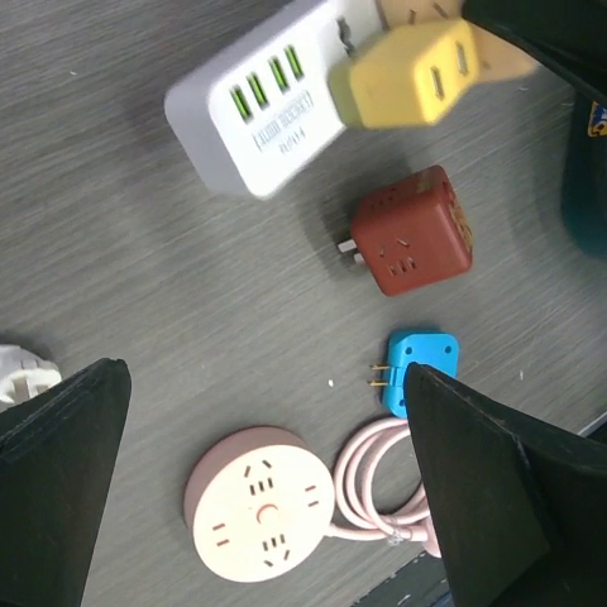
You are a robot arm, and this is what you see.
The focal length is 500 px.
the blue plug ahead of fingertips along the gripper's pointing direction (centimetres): 12.8
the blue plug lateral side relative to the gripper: right
